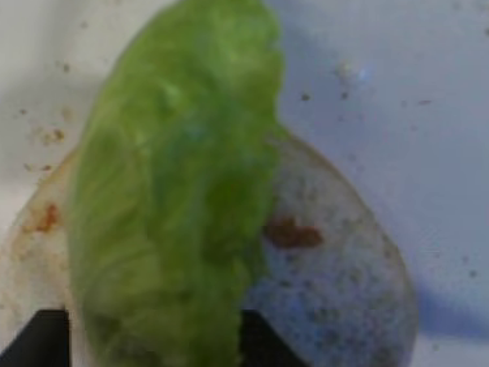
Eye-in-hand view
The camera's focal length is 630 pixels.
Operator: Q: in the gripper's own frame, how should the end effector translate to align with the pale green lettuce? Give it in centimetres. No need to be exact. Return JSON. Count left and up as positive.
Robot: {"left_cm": 0, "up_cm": 4}
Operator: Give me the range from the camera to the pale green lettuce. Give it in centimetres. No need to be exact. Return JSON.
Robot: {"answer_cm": 10}
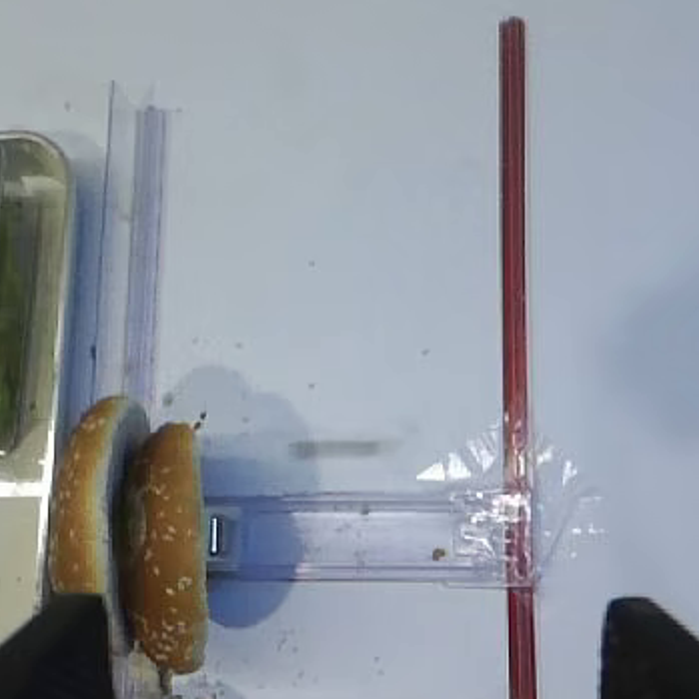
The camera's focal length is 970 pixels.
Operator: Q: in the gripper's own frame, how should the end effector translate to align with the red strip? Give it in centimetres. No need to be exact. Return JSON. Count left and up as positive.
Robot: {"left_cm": -7, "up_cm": -17}
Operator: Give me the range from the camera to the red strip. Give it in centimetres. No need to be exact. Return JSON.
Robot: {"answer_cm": 38}
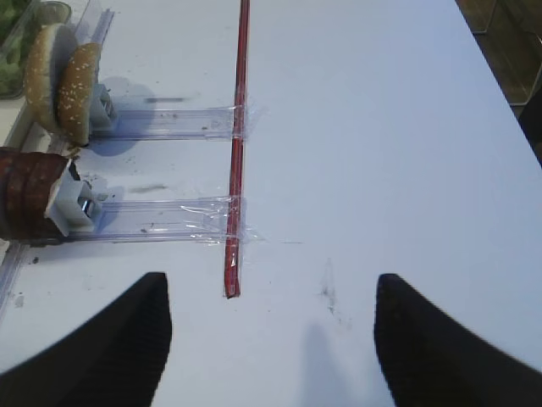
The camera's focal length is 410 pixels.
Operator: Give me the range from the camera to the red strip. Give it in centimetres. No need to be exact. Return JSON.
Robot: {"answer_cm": 32}
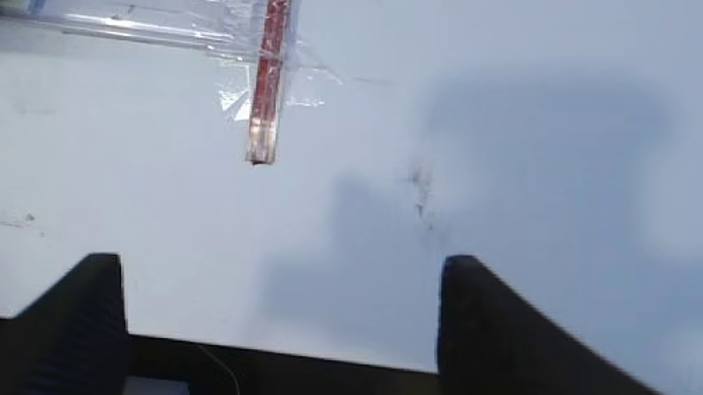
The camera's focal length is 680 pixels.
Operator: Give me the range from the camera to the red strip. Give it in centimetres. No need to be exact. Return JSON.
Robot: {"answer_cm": 30}
